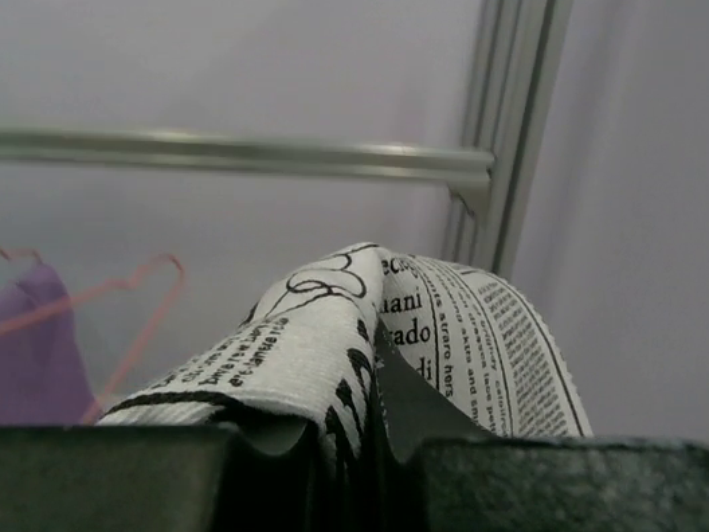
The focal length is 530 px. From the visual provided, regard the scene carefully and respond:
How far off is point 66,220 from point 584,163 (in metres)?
0.729

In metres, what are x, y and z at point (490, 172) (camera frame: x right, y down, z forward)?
(0.129, -0.088, 0.493)

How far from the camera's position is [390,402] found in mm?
85

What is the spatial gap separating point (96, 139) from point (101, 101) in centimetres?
29.5

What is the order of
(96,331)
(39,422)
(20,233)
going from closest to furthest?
(39,422)
(20,233)
(96,331)

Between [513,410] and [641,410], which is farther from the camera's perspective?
[641,410]

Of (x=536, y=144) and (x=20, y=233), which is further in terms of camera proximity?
(x=20, y=233)

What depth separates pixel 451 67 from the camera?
2.363 feet

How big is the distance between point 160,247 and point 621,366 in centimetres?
67.4

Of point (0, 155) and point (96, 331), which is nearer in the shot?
point (0, 155)

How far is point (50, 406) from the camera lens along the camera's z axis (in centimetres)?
61.9

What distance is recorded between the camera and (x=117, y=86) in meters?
0.692

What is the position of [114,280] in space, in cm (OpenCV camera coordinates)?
(-38.5, 2.2, 84.8)

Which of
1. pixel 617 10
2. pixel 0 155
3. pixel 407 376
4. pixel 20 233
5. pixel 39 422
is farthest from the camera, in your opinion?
pixel 20 233

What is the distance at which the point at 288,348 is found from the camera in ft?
0.274

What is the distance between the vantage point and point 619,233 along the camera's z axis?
16.75 inches

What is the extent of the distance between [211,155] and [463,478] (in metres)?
0.465

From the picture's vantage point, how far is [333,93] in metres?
0.721

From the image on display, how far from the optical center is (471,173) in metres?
0.486

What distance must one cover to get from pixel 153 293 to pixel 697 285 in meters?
0.760

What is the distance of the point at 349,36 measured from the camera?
693 mm

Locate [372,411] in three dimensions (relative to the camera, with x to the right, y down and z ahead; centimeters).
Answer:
(0.3, 2.3, 8.5)

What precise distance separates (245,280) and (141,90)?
0.330 m
